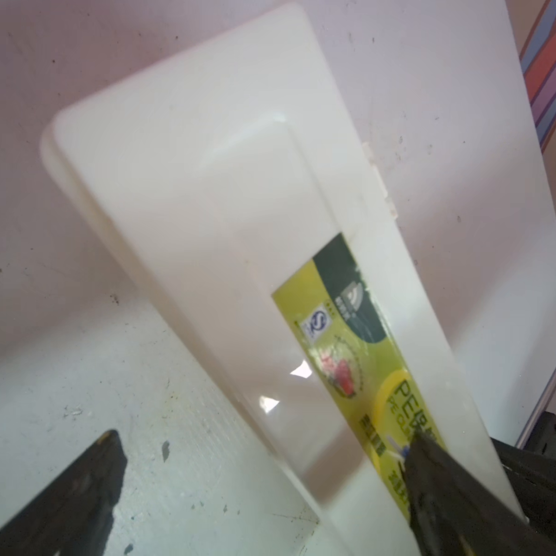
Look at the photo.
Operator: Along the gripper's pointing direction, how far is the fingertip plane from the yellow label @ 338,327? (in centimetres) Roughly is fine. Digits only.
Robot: 2
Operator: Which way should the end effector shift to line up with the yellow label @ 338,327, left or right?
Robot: right
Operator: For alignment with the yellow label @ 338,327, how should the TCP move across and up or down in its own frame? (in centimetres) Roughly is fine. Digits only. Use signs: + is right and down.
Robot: (2, -3)
